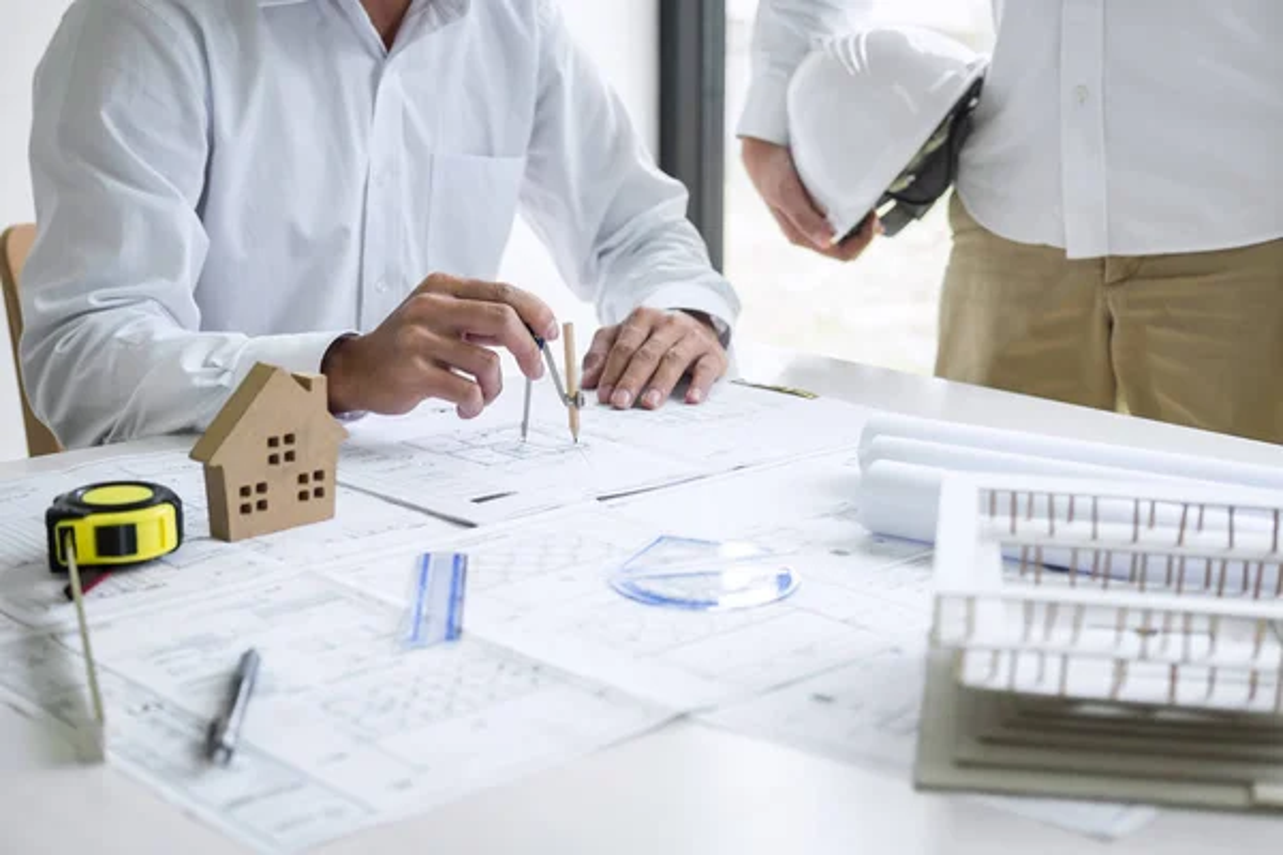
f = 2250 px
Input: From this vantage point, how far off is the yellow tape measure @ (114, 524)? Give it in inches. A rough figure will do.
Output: 56 in
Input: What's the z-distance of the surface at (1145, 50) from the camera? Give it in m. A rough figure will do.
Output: 2.17 m
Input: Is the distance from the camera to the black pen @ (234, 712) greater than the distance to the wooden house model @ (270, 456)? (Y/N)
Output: N
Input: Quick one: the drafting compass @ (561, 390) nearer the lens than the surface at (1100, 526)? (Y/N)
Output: N
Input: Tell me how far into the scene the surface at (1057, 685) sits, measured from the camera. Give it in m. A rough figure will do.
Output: 1.18 m
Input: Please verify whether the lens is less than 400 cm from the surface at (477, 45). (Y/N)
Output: Y
